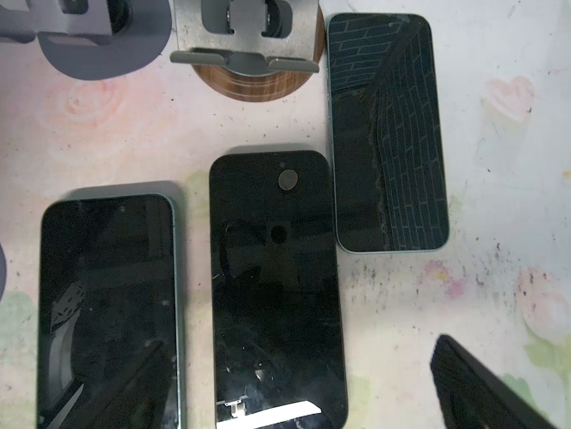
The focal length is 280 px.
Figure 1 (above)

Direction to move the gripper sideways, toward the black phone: right.
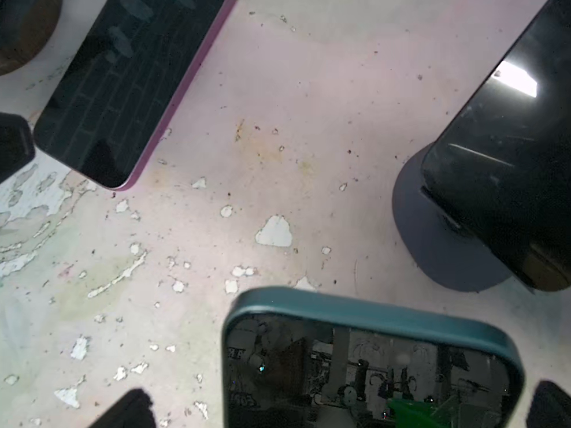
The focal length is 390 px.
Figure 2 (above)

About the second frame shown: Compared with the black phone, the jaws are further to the right in the image.
